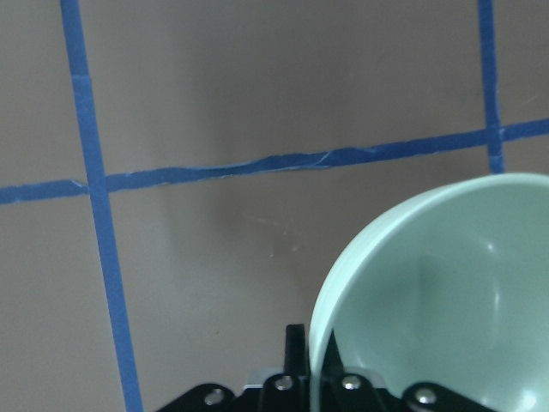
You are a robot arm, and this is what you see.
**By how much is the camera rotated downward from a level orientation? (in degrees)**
83

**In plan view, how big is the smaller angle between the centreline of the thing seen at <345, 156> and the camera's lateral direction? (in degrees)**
7

